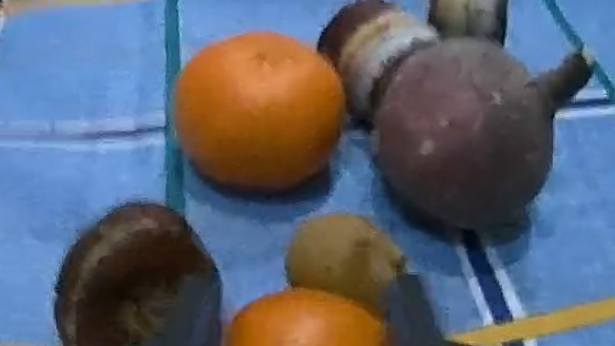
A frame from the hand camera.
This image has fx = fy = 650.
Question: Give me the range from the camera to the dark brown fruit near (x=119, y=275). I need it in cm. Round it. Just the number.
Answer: 13

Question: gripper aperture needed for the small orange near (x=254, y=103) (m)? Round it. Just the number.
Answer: 0.05

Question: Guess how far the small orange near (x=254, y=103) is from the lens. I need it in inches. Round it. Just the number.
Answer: 6

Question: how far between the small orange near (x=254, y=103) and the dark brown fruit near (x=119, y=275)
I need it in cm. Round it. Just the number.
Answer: 6

